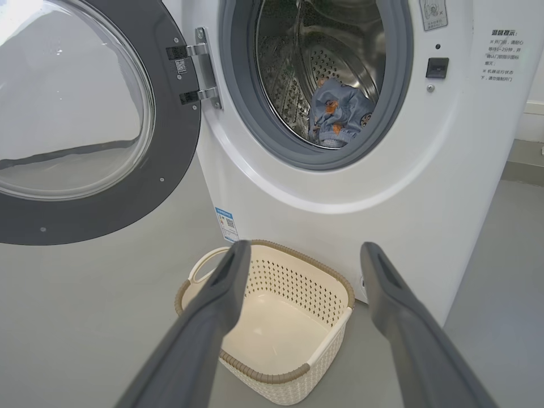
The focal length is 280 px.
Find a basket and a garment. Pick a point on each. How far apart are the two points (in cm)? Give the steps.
Basket: at (280, 346), depth ≈ 52.3 cm
Garment: at (340, 112), depth ≈ 52.2 cm
Gap across the image ≈ 45.7 cm
Depth gap = 52.3 − 52.2 = 0.1 cm
Straight-line distance = √(gap across the image² + depth gap²) = √(45.7² + 0.1²) = 45.7 cm
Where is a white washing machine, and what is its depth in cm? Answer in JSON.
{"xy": [94, 88], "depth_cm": 37.7}
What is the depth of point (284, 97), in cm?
66.2
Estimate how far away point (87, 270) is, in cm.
74.1
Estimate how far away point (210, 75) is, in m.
0.50
